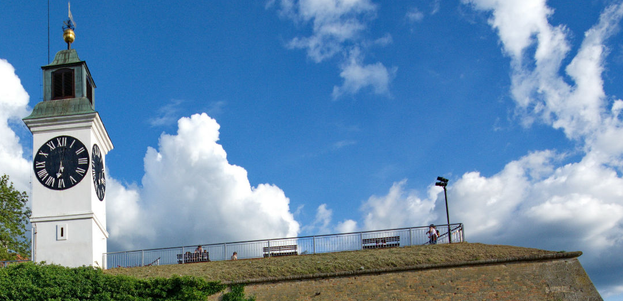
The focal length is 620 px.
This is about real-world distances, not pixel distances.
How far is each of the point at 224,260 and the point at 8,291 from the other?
7.68 meters

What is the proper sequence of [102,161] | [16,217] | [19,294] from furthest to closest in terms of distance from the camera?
[16,217] → [102,161] → [19,294]

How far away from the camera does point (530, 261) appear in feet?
68.8

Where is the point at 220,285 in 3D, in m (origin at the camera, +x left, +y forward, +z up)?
(3.06, 20.35, -4.55)

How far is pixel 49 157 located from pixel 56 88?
3.33m

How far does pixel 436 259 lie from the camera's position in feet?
69.4

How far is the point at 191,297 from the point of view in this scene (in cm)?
1980

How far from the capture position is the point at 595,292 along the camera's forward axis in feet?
65.9

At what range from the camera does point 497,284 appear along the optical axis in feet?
67.1

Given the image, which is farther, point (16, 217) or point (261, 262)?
point (16, 217)

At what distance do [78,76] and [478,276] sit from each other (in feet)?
58.9

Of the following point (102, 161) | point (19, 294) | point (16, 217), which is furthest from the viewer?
point (16, 217)

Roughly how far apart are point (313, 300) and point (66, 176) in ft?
37.5

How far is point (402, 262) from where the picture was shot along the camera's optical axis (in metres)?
21.1

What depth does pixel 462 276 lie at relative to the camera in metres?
20.7

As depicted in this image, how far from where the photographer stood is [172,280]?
1992 cm

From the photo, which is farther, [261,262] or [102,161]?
[102,161]

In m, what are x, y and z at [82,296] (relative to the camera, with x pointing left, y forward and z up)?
(7.49, 19.43, -4.80)

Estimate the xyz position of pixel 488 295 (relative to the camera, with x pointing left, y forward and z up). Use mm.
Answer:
(-5639, 20186, -4667)

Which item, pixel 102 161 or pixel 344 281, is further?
pixel 102 161

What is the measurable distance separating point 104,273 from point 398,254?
10438mm

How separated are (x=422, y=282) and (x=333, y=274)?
9.56 feet

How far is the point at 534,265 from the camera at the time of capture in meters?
20.9
